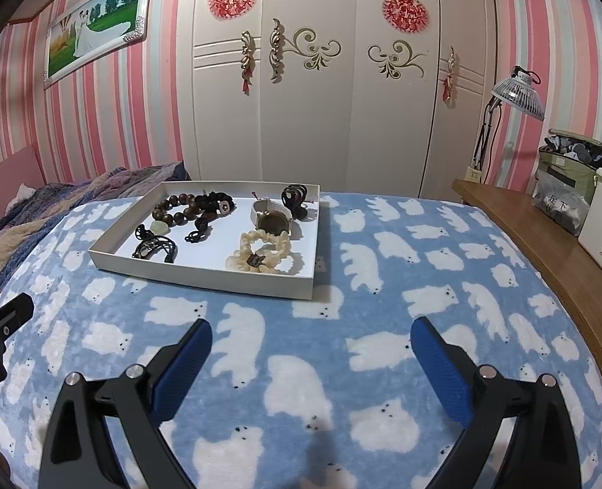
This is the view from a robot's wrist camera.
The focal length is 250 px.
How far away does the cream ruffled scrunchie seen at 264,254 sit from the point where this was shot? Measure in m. 0.319 meters.
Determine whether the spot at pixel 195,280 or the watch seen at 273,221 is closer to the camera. The spot at pixel 195,280.
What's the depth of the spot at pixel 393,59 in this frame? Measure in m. 0.848 meters.
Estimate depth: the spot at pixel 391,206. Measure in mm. 465 millimeters.
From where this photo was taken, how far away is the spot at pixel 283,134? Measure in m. 1.068 meters.
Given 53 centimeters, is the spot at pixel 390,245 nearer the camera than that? Yes.
